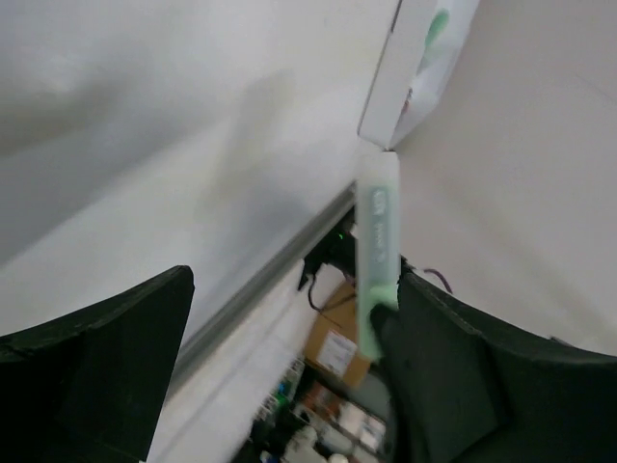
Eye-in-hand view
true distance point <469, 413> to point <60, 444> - 0.09 m
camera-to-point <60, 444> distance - 0.08 m
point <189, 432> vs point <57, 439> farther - Point <189, 432>
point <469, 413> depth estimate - 0.08 m
